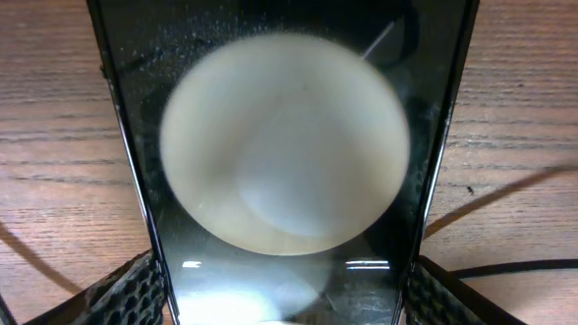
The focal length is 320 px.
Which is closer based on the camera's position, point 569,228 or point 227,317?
point 227,317

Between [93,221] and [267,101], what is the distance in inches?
4.39

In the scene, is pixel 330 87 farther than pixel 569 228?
No

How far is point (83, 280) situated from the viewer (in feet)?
0.502

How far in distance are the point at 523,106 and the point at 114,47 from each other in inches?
5.39

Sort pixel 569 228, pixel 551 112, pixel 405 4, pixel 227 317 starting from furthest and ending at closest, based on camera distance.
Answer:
pixel 569 228, pixel 551 112, pixel 227 317, pixel 405 4

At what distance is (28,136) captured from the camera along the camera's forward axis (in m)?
0.117

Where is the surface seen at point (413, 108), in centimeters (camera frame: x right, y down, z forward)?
(2.7, -1.2, 7.0)

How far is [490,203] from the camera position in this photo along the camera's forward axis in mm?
142

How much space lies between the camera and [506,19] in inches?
4.11

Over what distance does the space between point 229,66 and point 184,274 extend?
0.195ft

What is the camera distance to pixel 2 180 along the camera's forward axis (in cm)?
12.5

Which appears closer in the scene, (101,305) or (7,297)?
(101,305)

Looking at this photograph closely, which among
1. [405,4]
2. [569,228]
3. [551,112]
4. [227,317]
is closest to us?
[405,4]

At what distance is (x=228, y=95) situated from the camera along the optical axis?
0.222 feet

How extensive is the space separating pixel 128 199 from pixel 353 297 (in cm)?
9.6

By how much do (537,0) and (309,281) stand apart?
0.380 feet

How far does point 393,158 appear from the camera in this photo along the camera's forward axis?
74mm

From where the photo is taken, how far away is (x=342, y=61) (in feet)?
0.214

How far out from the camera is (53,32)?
3.96 inches

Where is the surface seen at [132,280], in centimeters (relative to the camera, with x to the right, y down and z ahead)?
(-3.7, 2.8, 7.6)

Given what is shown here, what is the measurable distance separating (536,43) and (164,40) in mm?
121

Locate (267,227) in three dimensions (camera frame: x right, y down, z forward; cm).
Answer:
(-0.5, 1.6, 8.1)
